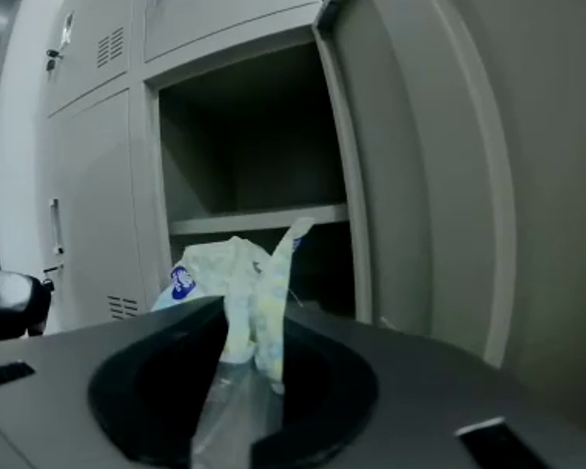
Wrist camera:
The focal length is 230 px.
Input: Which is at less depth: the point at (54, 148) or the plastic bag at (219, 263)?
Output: the plastic bag at (219, 263)
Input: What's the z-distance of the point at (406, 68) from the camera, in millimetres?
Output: 122mm
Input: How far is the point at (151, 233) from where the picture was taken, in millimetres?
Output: 277mm
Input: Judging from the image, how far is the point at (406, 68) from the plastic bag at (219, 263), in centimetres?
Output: 17.0cm
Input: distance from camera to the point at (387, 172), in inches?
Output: 7.5in
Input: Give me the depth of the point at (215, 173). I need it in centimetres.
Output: 53.5cm
